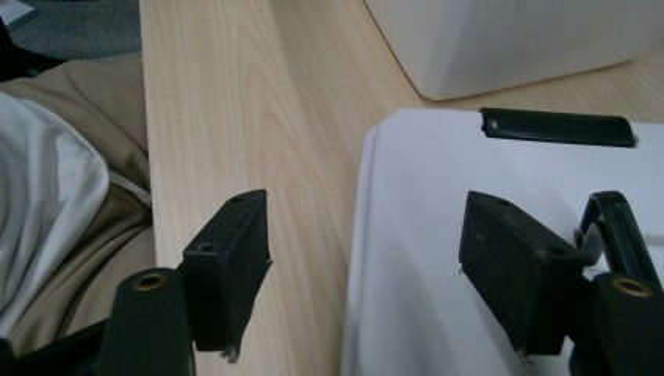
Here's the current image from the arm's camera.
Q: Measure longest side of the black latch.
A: 6.8 centimetres
